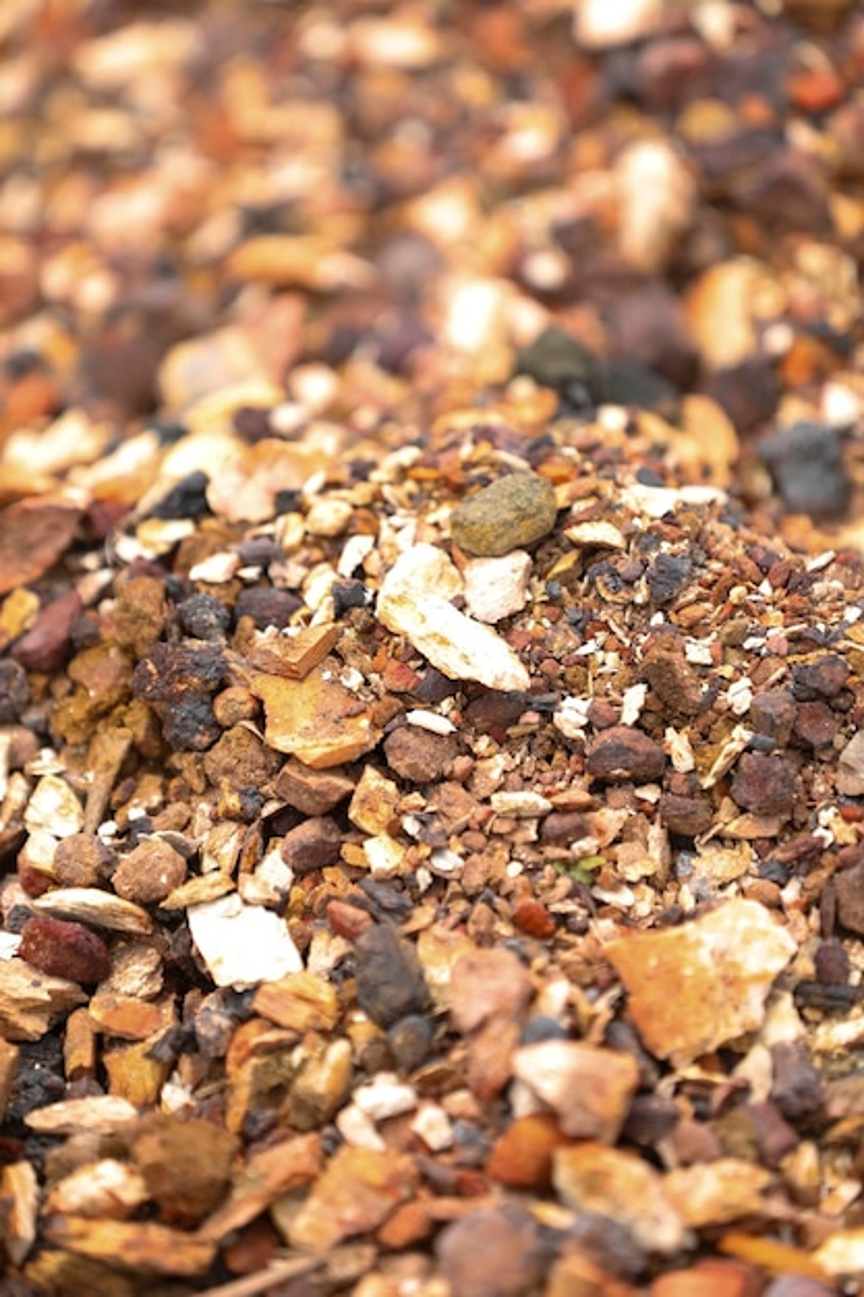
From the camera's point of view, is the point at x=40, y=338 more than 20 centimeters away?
yes
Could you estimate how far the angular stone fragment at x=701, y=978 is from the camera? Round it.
The distance from the camera to the angular stone fragment at x=701, y=978 is 25 centimeters.
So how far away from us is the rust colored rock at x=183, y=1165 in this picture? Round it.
Seen from the camera, the rust colored rock at x=183, y=1165 lies at a depth of 25 centimeters.
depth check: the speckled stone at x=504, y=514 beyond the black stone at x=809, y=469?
no
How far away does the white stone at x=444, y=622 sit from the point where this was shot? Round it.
The distance between the lens and the white stone at x=444, y=622 is 28 centimeters.
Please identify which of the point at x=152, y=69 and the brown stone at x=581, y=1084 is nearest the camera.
In the depth comparison of the point at x=152, y=69 and the brown stone at x=581, y=1084, the closer one is the brown stone at x=581, y=1084.
